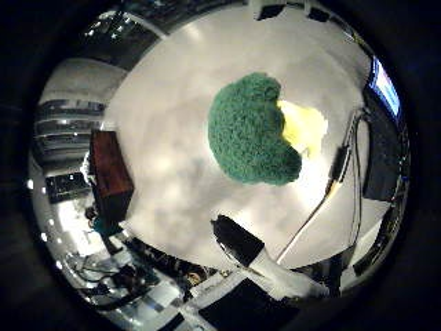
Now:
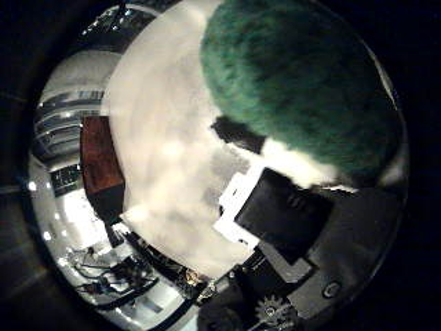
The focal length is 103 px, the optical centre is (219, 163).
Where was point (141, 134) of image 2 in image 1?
[157, 151]
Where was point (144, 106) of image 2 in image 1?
[160, 132]
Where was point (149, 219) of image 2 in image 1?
[157, 218]
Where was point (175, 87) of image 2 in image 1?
[185, 124]
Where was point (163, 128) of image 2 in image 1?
[177, 149]
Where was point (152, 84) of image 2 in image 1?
[166, 117]
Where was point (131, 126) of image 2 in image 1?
[147, 144]
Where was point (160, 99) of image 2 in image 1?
[174, 130]
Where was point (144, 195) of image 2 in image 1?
[155, 196]
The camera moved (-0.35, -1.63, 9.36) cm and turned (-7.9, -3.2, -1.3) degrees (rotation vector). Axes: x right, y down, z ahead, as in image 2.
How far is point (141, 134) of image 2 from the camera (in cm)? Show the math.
Match in image 1: (157, 151)
Lens distortion: too large to triangulate
Estimated depth ≈ 16.3 cm
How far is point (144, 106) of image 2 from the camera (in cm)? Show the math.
Match in image 1: (160, 132)
Lens distortion: too large to triangulate
Estimated depth ≈ 14.9 cm
